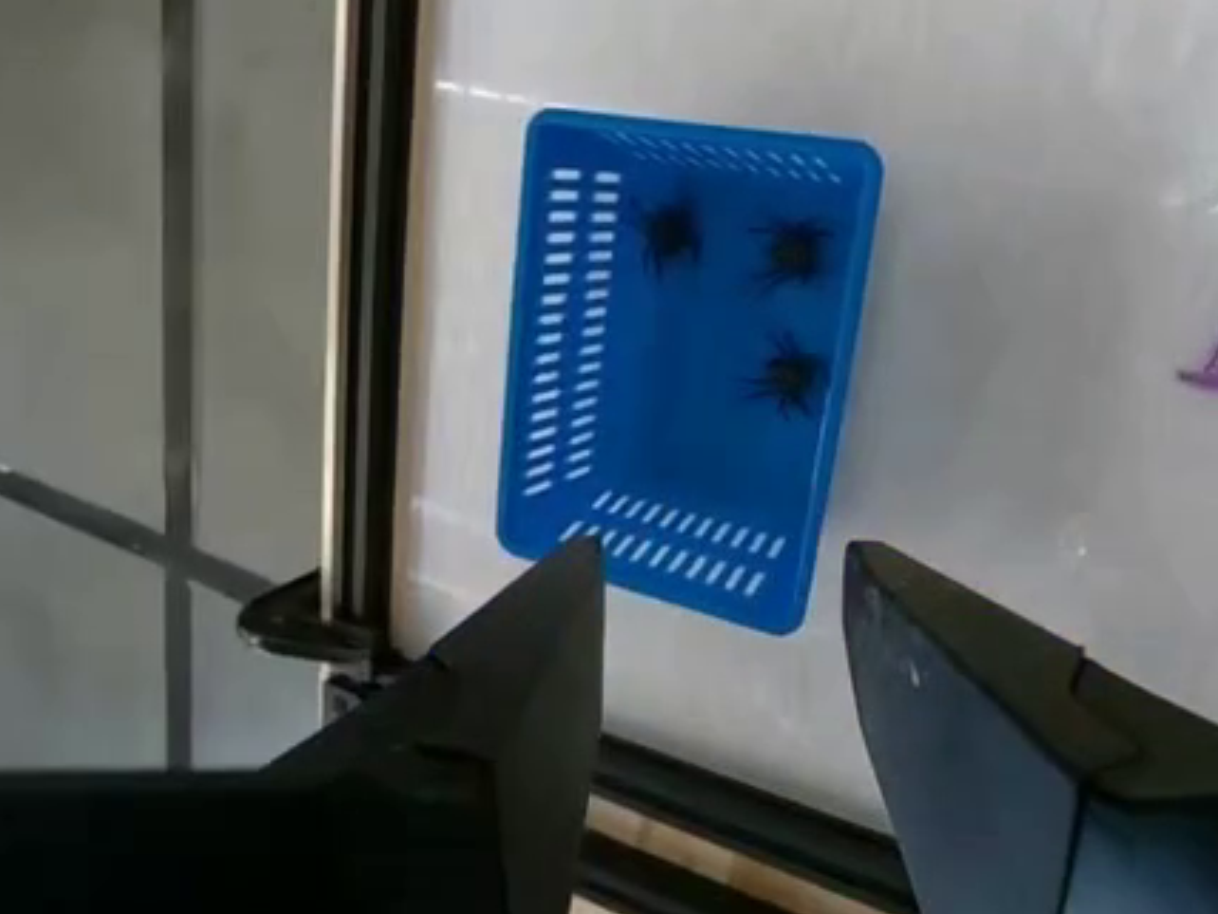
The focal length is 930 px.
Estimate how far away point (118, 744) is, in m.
2.01
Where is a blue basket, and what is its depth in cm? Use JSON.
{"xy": [692, 365], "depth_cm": 34.4}
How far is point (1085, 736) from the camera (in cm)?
6.2
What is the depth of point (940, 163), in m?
0.30
